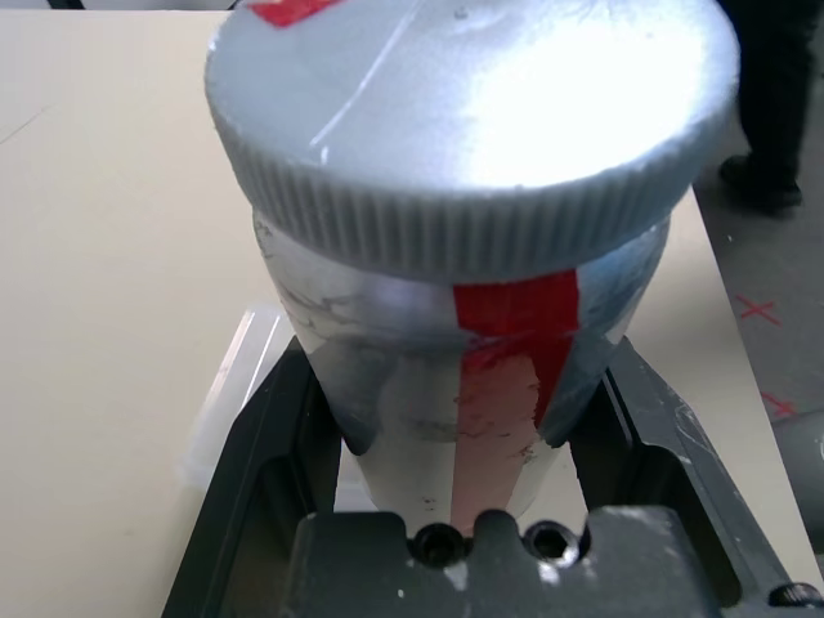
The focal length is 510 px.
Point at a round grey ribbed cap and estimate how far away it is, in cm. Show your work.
Location: (439, 140)
Endpoints: (223, 140), (711, 140)
Span in the image = 711 - 223 = 488 px
Physical span ≈ 4.7 cm
Depth = focal length * physical span / span in the image = 510 * 4.7 / 488 = 4.9 cm
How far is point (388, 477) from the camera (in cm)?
9.7
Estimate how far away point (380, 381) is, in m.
0.068
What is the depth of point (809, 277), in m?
1.226
